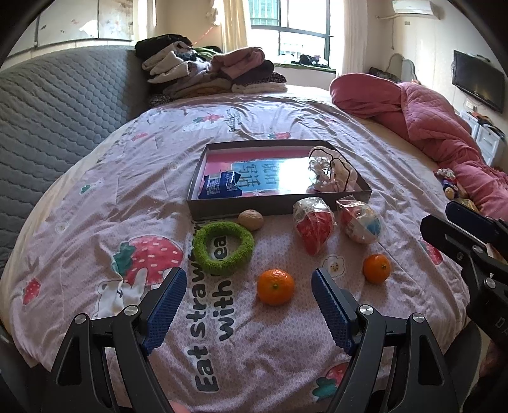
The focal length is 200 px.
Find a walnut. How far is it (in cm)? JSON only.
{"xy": [251, 219], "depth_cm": 25.5}
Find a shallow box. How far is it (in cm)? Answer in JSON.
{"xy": [279, 203], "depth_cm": 28.2}
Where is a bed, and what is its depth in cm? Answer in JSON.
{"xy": [95, 190], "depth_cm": 34.9}
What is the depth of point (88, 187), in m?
0.358
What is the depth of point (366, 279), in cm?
20.8
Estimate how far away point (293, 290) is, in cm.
19.2
